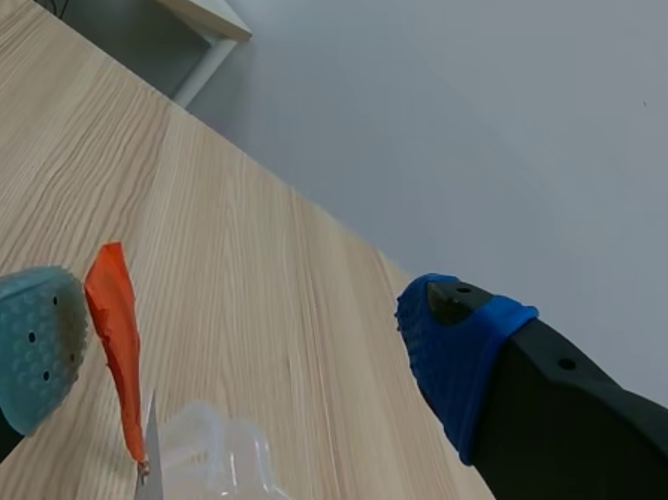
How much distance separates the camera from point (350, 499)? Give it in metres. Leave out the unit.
0.387
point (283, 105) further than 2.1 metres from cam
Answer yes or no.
No
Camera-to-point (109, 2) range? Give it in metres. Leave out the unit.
1.280
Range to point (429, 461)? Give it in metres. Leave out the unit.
0.497
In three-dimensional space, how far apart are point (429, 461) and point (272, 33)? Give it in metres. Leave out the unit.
0.891
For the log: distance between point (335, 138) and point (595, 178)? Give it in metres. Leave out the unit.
0.438
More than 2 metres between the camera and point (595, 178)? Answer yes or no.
No
